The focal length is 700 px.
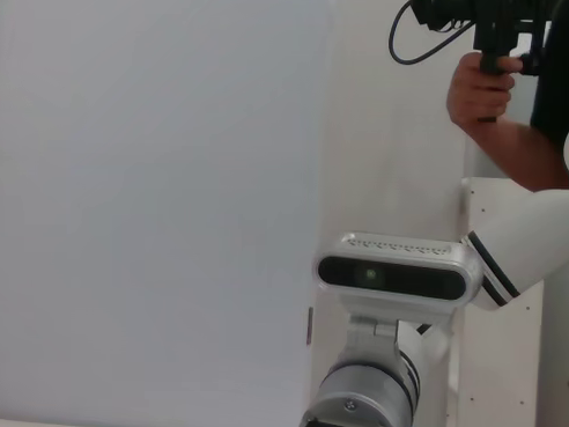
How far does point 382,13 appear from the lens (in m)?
1.710

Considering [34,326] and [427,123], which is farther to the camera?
[427,123]

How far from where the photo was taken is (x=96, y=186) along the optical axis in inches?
31.58

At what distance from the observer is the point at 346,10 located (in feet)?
5.626

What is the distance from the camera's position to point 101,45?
804mm

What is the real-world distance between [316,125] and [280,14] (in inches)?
5.19

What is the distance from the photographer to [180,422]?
794mm

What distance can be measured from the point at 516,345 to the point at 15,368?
122.9 cm

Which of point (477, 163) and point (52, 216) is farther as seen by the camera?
point (477, 163)

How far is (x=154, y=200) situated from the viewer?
0.798m

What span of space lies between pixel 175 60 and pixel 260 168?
157 mm

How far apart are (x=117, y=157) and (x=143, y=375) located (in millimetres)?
247

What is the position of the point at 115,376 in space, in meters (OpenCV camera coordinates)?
(-0.190, 0.183, 0.799)

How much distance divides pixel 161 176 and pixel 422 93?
41.69 inches

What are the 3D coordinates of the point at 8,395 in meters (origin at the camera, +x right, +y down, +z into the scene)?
(-0.311, 0.205, 0.807)

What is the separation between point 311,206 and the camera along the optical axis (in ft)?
2.603

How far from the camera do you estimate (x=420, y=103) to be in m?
1.710

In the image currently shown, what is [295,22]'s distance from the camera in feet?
2.601

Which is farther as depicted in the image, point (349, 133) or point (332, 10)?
point (349, 133)

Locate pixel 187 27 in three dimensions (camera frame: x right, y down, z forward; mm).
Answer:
(-110, -212, 798)

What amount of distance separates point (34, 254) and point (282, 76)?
346 millimetres
